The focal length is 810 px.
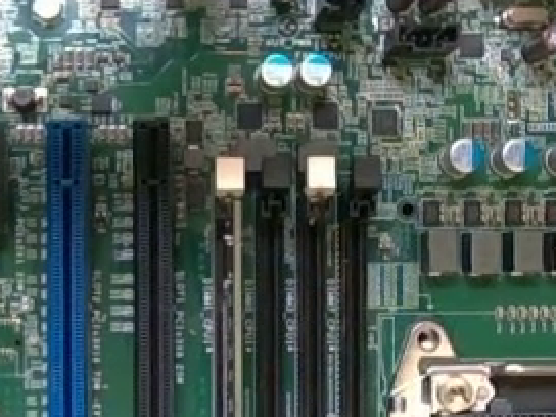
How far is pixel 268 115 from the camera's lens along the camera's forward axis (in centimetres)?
20.4

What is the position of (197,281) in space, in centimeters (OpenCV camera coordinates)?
(-2.0, 1.8, 19.8)

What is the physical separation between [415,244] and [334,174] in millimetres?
34

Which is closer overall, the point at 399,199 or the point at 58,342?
the point at 58,342

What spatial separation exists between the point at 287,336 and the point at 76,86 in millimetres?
81

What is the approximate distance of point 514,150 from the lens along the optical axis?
0.664ft

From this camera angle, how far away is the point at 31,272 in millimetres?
194

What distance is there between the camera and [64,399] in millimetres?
184

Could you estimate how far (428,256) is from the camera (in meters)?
0.202

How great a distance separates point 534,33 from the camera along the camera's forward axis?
0.214 metres

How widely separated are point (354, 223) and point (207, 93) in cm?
4.9

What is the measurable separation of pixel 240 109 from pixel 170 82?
1.9 centimetres

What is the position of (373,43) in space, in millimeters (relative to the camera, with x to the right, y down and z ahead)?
(23, -41, 209)

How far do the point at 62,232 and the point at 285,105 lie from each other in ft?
0.208

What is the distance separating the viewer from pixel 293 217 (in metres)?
0.201

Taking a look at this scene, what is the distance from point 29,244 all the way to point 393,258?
0.091 m

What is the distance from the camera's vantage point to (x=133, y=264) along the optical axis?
195 millimetres

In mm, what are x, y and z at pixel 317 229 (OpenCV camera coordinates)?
(9, 5, 200)

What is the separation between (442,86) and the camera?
0.210m
